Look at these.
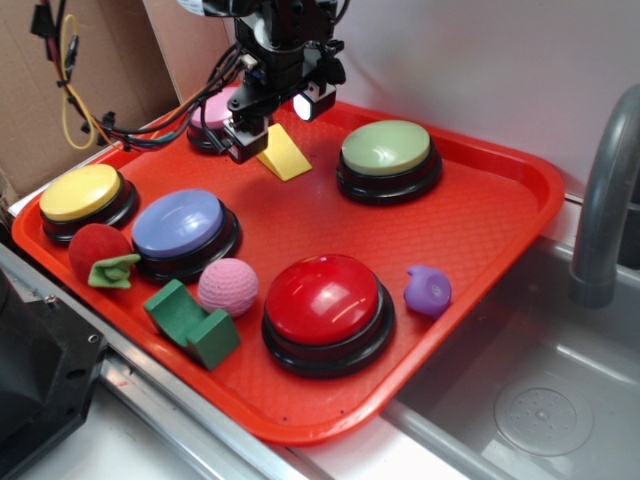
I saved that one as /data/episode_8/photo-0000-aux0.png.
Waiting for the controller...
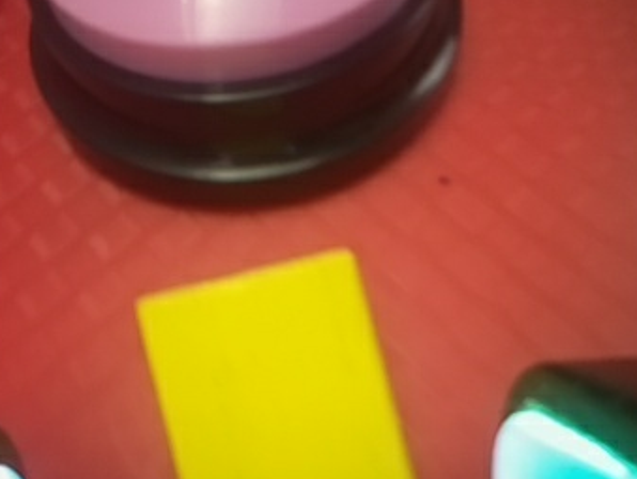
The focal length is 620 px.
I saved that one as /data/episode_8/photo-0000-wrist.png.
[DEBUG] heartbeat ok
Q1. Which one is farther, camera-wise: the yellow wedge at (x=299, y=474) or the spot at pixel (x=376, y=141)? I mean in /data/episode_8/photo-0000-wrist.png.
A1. spot at pixel (x=376, y=141)

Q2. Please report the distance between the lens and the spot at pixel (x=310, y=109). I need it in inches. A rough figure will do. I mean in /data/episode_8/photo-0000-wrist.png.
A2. 4

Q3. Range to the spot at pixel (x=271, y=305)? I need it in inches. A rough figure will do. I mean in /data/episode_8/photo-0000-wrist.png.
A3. 4

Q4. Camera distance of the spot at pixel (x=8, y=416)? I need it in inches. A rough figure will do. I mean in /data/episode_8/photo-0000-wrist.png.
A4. 4

